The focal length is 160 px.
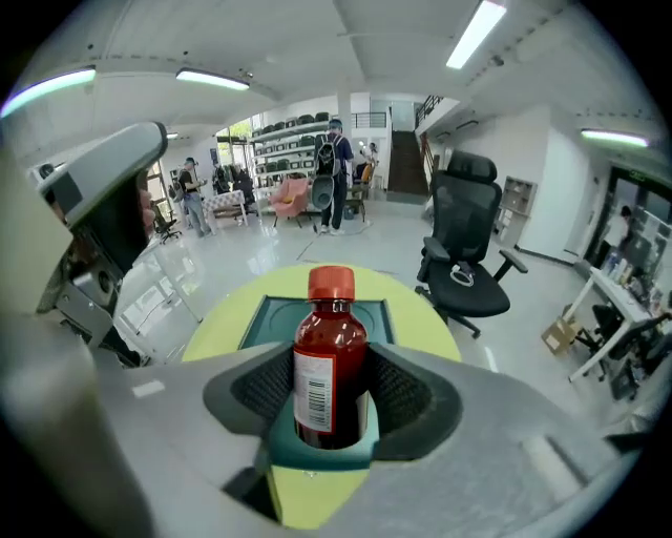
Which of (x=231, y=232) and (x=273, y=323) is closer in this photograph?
(x=273, y=323)

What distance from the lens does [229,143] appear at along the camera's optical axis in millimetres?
4799

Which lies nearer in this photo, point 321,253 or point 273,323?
point 273,323

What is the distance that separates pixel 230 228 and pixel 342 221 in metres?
2.576

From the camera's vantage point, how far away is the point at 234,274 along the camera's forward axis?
1.842m

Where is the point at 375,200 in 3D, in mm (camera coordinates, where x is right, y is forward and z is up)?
(971, 3378, 1461)

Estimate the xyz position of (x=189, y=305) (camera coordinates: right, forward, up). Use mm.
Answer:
(-1619, 1416, -459)

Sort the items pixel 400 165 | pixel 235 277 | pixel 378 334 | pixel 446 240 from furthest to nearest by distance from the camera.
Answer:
pixel 400 165
pixel 235 277
pixel 446 240
pixel 378 334

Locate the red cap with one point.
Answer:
(331, 283)

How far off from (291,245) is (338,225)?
0.826 metres

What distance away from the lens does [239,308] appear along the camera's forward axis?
38.0cm

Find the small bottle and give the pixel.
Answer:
[331, 363]

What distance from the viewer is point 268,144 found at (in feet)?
9.240

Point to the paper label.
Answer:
(312,394)

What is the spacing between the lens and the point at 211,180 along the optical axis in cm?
449.9

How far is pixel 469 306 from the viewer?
63.4 centimetres

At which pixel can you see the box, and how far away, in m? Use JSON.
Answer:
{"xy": [265, 316], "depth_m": 0.273}

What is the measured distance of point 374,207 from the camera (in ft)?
11.059

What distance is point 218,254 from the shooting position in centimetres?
229.9

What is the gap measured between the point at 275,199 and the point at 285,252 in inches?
51.12

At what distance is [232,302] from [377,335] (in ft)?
1.275
